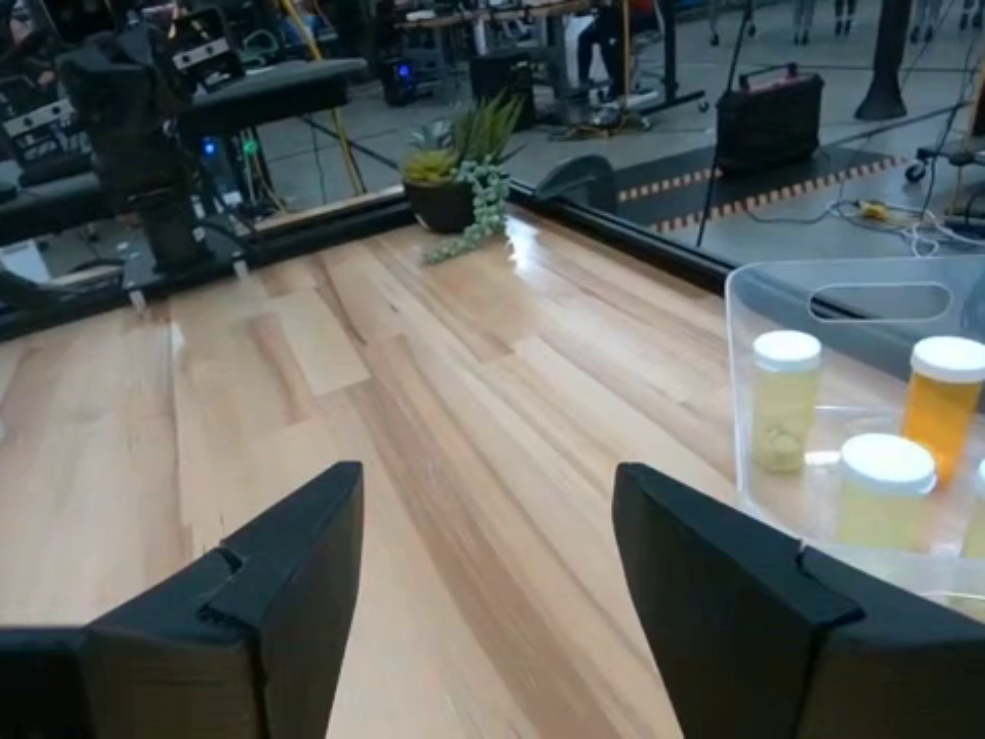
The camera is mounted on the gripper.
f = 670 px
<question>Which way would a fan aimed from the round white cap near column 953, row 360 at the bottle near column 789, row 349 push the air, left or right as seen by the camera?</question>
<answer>left</answer>
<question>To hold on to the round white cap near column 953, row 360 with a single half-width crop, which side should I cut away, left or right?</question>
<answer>left</answer>
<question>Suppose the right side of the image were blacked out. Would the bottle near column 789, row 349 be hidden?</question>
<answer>yes</answer>
